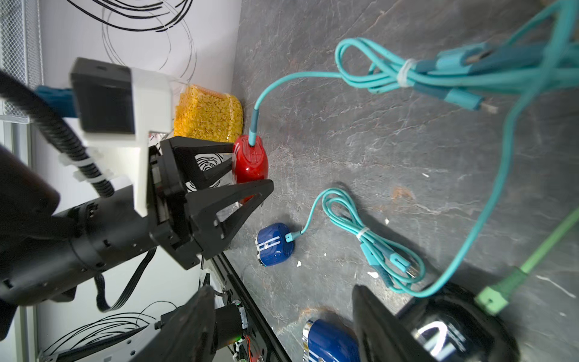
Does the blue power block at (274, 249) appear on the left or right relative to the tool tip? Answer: Left.
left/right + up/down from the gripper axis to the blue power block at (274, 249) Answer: Left: 1.4 cm and down: 13.4 cm.
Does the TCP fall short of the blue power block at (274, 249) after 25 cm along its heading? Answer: No.
